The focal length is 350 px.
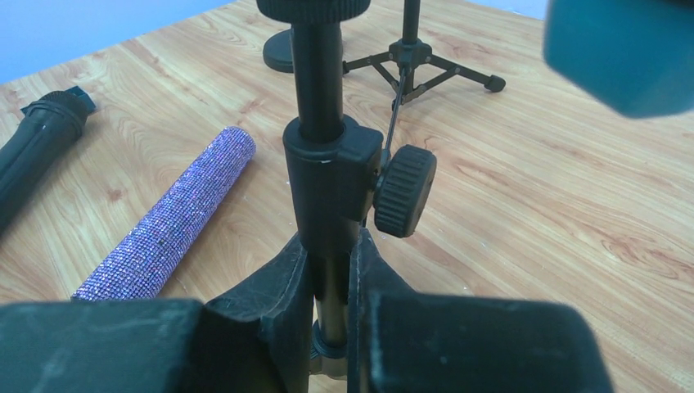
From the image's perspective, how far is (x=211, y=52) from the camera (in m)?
0.513

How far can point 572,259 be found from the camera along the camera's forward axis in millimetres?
250

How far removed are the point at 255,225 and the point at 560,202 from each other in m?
0.251

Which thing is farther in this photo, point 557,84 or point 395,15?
point 395,15

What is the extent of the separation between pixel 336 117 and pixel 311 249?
0.140 ft

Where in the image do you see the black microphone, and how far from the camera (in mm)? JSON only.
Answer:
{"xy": [37, 147], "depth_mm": 336}

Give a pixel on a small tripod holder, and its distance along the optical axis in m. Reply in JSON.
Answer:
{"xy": [416, 61], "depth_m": 0.341}

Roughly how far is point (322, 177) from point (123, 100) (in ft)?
1.517

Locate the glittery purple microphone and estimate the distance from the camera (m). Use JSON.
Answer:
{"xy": [167, 221], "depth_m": 0.249}

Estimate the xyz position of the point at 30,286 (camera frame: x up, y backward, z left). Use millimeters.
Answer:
(-70, -264, 237)

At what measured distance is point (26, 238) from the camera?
29.6 cm

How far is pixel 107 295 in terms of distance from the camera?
21.0 centimetres

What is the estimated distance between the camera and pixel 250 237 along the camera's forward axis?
0.282 metres

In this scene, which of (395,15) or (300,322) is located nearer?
(300,322)

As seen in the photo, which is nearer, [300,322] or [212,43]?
[300,322]

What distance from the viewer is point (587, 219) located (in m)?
0.273

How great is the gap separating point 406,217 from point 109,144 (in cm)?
40.0

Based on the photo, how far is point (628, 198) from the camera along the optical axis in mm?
283

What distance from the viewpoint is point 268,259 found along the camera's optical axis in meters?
0.267

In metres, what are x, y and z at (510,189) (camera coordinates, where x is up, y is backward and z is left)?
(0.004, -0.298, -0.142)
